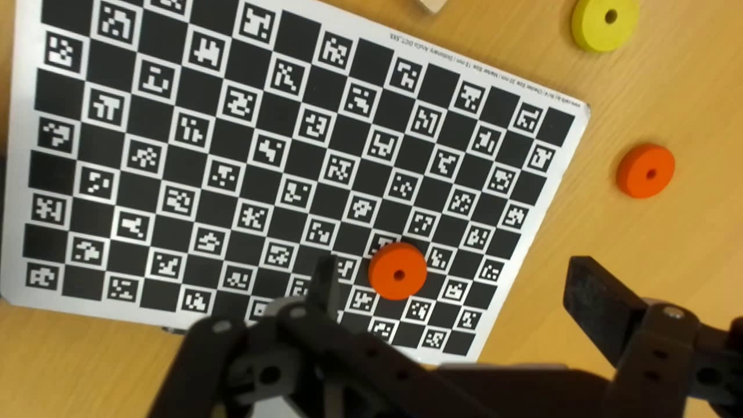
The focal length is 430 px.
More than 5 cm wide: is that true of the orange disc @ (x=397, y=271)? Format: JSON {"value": false}
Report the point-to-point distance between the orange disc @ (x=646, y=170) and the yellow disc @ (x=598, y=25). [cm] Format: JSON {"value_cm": 10.6}
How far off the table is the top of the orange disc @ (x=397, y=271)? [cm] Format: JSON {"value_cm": 2.7}
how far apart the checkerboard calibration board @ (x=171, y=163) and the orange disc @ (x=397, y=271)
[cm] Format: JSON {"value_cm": 14.4}
